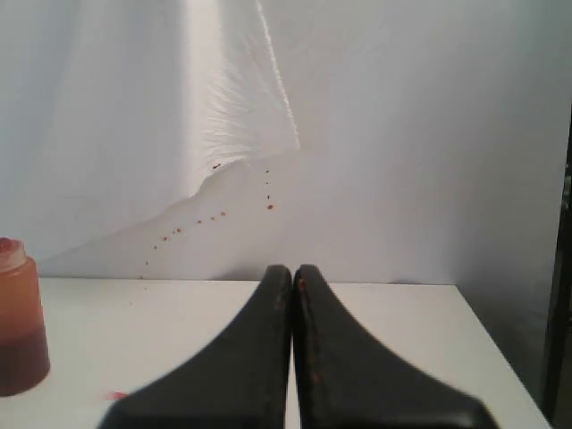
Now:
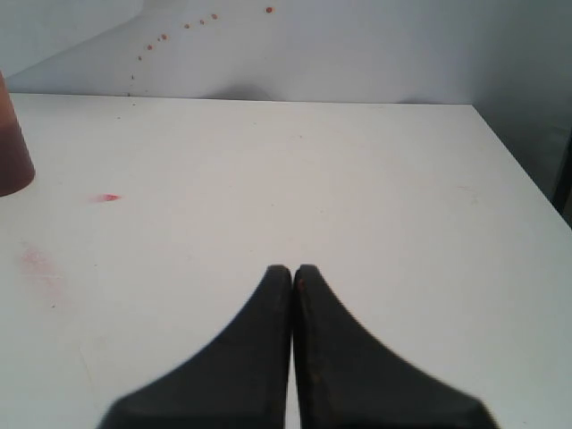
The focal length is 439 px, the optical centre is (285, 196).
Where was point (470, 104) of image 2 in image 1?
[453, 284]
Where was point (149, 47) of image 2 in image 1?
[165, 238]
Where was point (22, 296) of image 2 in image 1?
out of view
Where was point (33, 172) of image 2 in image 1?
[48, 367]
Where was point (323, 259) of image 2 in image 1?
out of view
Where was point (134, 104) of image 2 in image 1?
[146, 287]
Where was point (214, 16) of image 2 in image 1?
[223, 213]
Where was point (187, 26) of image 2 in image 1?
[199, 221]
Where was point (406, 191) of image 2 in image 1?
hidden
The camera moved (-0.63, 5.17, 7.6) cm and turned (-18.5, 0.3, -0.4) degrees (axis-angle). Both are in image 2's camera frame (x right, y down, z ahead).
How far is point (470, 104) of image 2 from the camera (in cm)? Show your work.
In image 1: (453, 284)
Lens distortion: small
Corrected for the turn = (453, 284) rotated by (18.5, -0.3, 0.4) degrees = (448, 142)
Disparity in y = 142 - 104 = 38 px
Pixels from centre = 142 - 196 = -54 px
Depth = (focal length * move down - pixels from centre * move ahead) / disparity = (439 * 5.17 - (-54) * 7.6) / 38 = (2269.63 - (-410.4)) / 38 = 2680.03 / 38 = 70.5 cm
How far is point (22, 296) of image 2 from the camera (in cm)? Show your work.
In image 1: out of view, so can't triangulate
Depth ~ 35.7 cm
